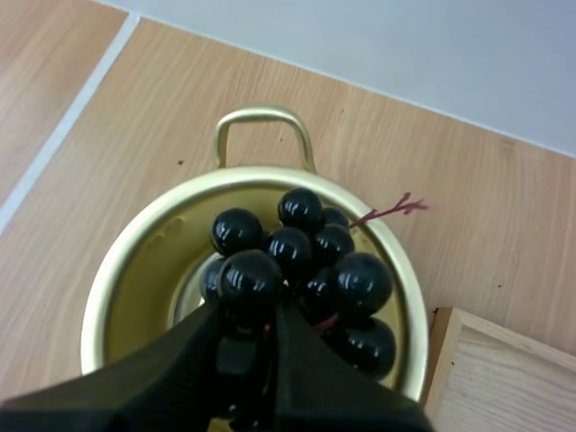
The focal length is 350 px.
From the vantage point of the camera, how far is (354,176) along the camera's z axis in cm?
26.4

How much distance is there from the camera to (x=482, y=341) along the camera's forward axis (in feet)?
0.716

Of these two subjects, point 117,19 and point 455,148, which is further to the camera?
point 117,19

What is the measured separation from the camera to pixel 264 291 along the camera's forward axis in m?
0.106

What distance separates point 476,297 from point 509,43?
195mm

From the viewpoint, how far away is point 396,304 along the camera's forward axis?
0.166 metres

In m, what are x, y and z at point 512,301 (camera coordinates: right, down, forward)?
(0.151, 0.055, 0.235)

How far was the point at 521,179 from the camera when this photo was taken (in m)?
0.260

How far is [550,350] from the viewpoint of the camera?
0.663ft

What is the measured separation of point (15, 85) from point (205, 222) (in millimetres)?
235

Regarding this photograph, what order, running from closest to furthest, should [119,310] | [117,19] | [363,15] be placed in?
[119,310] → [363,15] → [117,19]

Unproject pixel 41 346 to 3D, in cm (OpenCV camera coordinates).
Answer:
(-16.7, 8.6, 23.2)

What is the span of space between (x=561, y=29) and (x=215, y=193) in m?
0.280

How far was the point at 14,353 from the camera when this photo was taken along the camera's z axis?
231mm

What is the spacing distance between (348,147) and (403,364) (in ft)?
0.548

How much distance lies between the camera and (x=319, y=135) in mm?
275

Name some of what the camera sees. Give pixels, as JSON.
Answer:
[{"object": "dark grapes", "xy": [301, 266]}]

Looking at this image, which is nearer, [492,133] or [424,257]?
[424,257]
